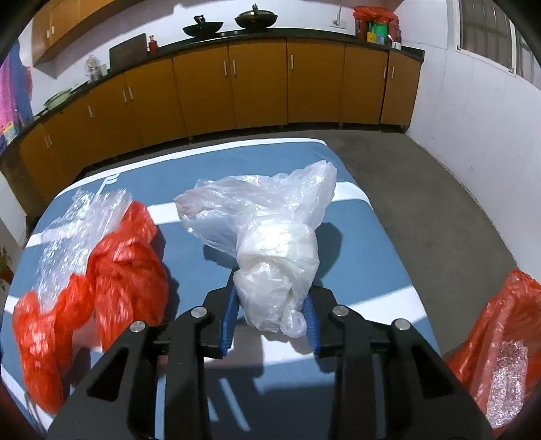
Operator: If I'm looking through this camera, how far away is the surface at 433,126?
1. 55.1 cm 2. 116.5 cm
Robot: 2. 116.5 cm
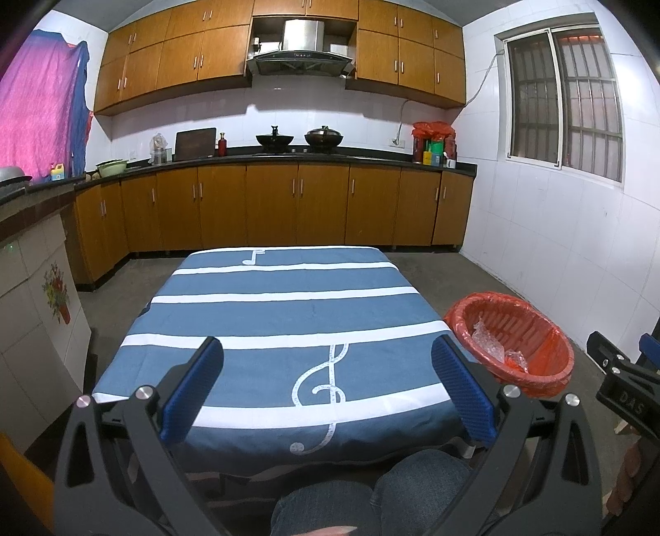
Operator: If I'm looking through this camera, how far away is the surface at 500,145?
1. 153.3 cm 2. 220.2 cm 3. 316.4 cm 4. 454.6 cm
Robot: 1. 153.3 cm
